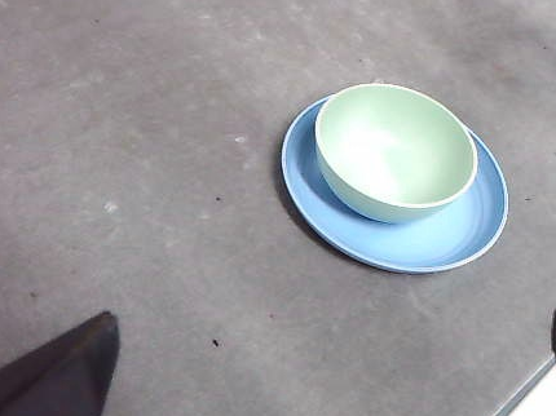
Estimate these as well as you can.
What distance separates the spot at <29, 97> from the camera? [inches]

About 20.3 in.

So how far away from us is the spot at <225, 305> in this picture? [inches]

Depth: 16.8 in.

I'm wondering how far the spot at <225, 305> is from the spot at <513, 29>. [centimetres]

approx 51.6 cm

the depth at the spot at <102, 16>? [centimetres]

The spot at <102, 16> sits about 59.2 cm away.

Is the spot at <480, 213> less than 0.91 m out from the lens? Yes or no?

yes

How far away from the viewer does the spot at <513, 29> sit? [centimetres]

Close to 69.7 cm.

